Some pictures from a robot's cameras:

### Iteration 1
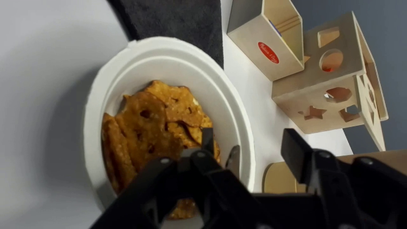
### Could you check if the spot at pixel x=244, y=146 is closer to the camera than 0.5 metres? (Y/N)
Y

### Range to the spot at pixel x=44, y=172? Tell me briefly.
0.150 metres from the camera.

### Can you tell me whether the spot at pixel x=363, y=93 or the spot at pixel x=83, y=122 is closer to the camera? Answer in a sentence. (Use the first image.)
It looks like the spot at pixel x=83, y=122 is nearer.


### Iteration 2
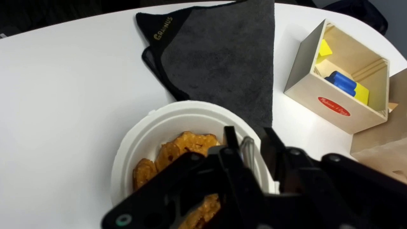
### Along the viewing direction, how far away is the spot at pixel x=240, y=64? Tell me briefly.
Approximately 0.348 metres.

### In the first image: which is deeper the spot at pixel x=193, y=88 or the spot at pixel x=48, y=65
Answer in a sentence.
The spot at pixel x=193, y=88 is the farther one.

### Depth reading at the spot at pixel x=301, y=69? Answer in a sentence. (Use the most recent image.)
I'd estimate 0.349 metres.

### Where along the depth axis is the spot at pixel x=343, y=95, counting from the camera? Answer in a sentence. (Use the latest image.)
The depth is 0.321 metres.

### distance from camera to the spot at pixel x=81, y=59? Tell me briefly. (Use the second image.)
Looks like 0.286 metres.

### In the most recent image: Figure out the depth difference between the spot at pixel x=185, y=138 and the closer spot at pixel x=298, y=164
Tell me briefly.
Close to 0.139 metres.

